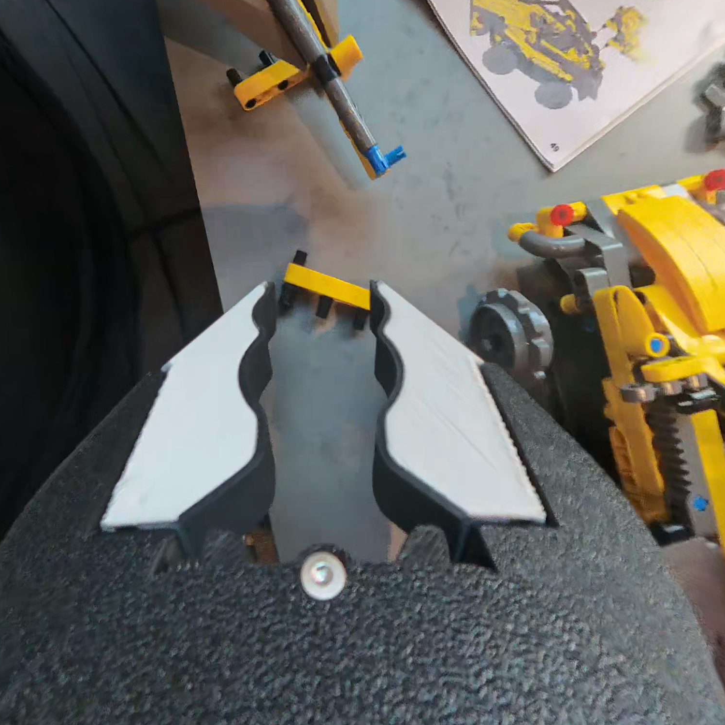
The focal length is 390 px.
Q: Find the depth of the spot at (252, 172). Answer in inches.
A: Roughly 6.1 in from the viewpoint.
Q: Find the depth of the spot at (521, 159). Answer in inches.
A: Roughly 6.9 in from the viewpoint.
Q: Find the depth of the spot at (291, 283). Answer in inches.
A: Roughly 6.1 in from the viewpoint.
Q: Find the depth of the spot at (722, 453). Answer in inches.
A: Roughly 5.2 in from the viewpoint.
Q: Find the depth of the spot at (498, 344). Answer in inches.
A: Roughly 6.2 in from the viewpoint.
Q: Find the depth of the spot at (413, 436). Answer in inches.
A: Roughly 3.1 in from the viewpoint.
